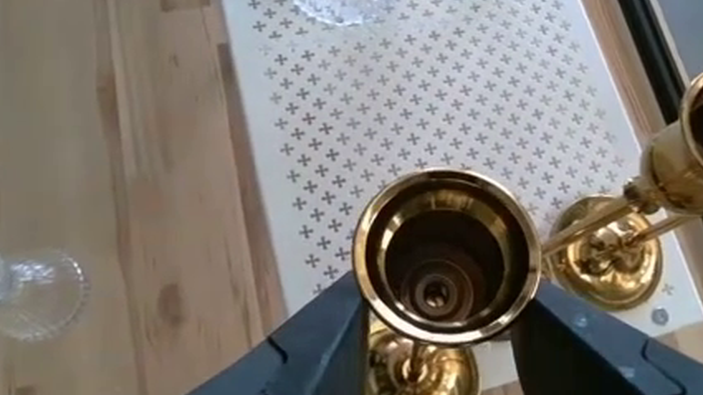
Camera-to-pixel (333, 361) range? 70 millimeters
What's the distance from my viewpoint to pixel (665, 390)? 58 millimeters
Is it pixel (348, 58) or pixel (485, 190) that's farther from the camera? pixel (348, 58)
Need depth of pixel (310, 177) from the camera. 299 millimeters
Depth of pixel (126, 199) from the viewer? 447 millimeters
